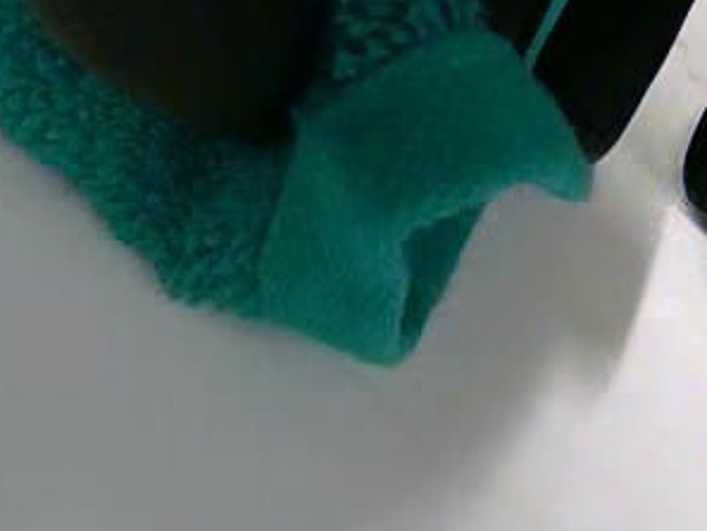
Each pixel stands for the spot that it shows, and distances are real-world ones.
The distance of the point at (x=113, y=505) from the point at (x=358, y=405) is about 3.4 centimetres.
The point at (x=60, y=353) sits 11.0 centimetres from the camera.
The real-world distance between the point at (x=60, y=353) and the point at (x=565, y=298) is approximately 8.2 centimetres.
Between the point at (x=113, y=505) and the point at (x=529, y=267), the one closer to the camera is the point at (x=113, y=505).
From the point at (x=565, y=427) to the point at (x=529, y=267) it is 2.9 centimetres.
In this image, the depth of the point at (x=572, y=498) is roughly 13.2 centimetres.
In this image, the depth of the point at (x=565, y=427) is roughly 13.9 centimetres.
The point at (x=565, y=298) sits 15.6 centimetres from the camera.
